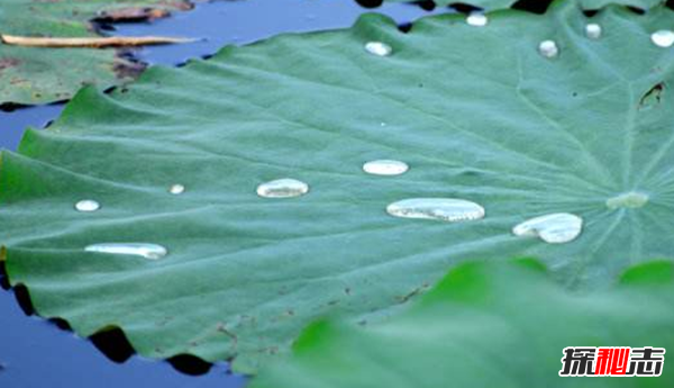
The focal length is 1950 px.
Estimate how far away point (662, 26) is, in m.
0.848
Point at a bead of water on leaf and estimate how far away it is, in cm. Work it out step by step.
Location: (437, 209)
Opposite edges: (386, 207), (483, 210)
Size in the image = √((483 − 386)² + (210 − 207)²) = 97 px
True size ≈ 3.5 cm
Distance from the camera = focal length × true size / size in the image = 1950 × 3.5 / 97 = 70.4 cm
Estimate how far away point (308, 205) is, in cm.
71.5
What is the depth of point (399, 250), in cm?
68.7
